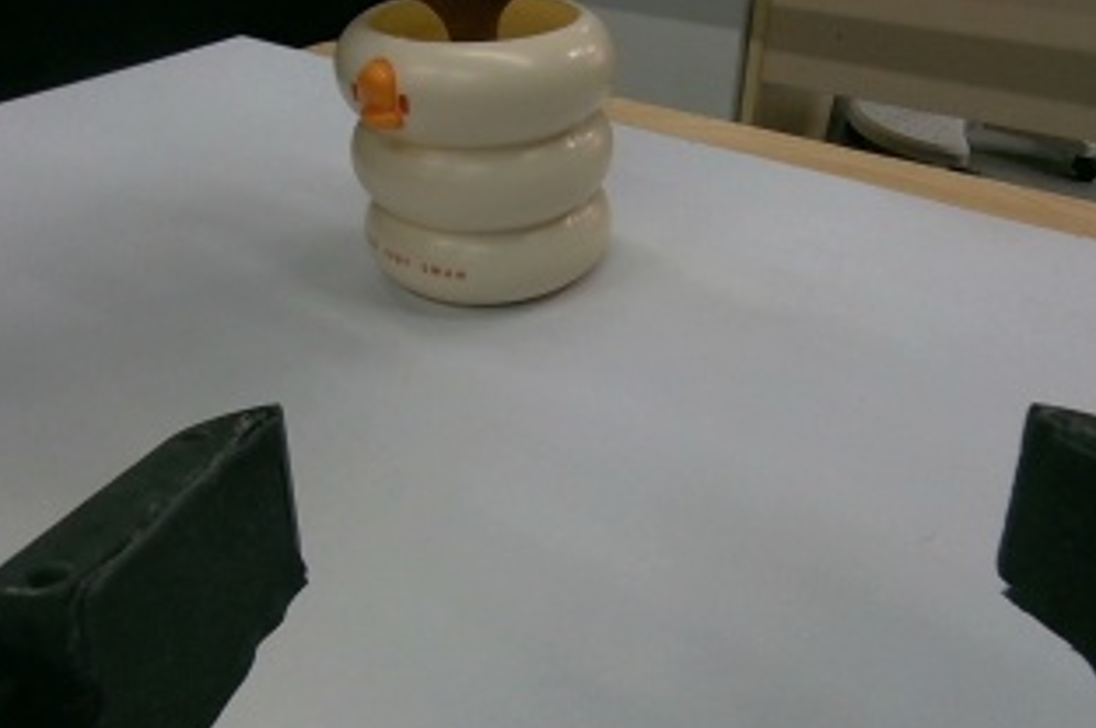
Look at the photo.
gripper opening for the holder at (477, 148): 9.6 centimetres
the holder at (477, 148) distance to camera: 26.1 centimetres
